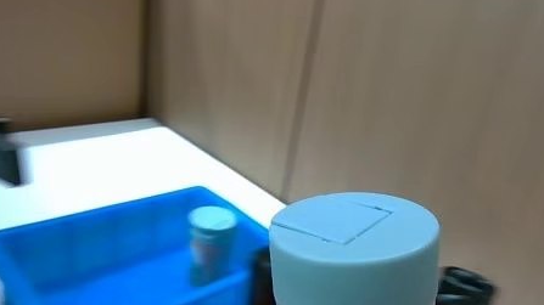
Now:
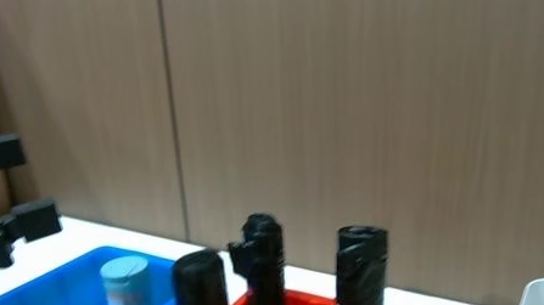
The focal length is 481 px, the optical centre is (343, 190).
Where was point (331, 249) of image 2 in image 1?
hidden
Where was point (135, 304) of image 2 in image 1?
[213, 259]
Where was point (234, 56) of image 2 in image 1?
[386, 28]
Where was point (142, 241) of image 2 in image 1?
[239, 189]
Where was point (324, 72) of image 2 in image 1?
[479, 74]
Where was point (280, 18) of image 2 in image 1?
[450, 1]
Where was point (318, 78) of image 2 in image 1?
[470, 79]
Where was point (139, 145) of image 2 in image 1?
[264, 90]
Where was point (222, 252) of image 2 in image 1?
hidden
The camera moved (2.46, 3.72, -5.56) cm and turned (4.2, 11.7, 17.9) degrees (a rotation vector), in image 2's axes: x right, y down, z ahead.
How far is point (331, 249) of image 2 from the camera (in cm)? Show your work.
Match in image 1: hidden, so can't triangulate
Depth by eye ~ 66.6 cm
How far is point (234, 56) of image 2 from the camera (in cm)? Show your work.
Match in image 1: (386, 28)
Lens distortion: small
Corrected for the turn = (386, 28) rotated by (-4.2, -11.7, -17.9) degrees = (243, 74)
Shift in y = 74 - 56 = 18 px
Pixels from centre = 74 - 190 = -116 px
Depth = (focal length * move down - pixels from centre * move ahead) / shift = (481 * 3.72 - (-116) * (-5.56)) / 18 = (1789.32 - 644.96) / 18 = 1144.36 / 18 = 63.6 cm
